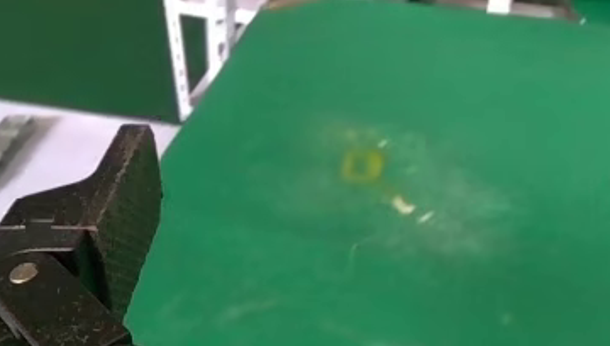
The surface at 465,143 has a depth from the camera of 615 mm.
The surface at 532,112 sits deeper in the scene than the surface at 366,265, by 142 mm.
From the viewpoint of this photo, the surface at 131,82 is 2243 mm away.
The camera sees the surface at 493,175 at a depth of 583 mm.
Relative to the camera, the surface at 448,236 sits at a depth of 532 mm.
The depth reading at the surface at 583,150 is 610 mm.
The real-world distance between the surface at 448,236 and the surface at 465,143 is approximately 114 mm.
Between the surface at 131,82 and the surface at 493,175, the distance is 1814 mm.
